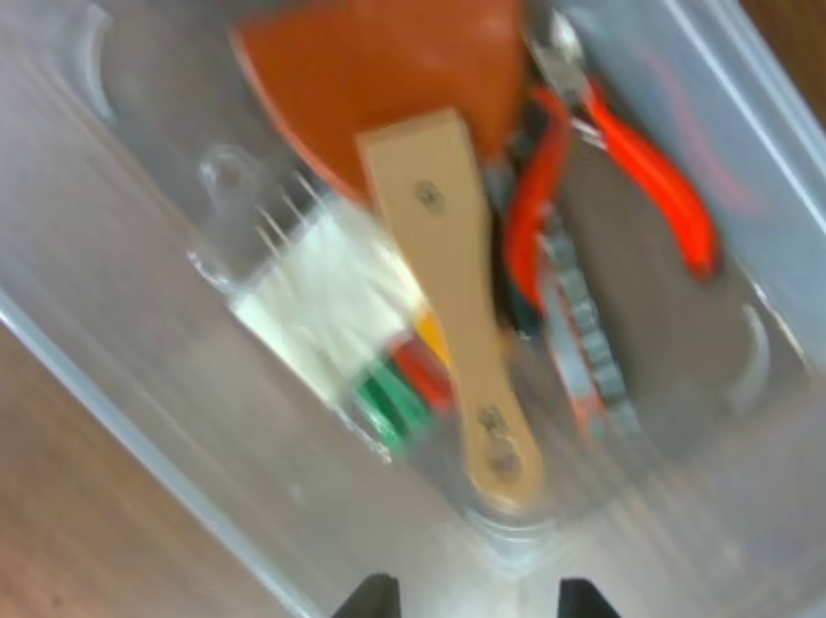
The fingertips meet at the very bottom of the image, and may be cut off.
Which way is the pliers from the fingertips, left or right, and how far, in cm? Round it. My estimate is 3 cm to the right.
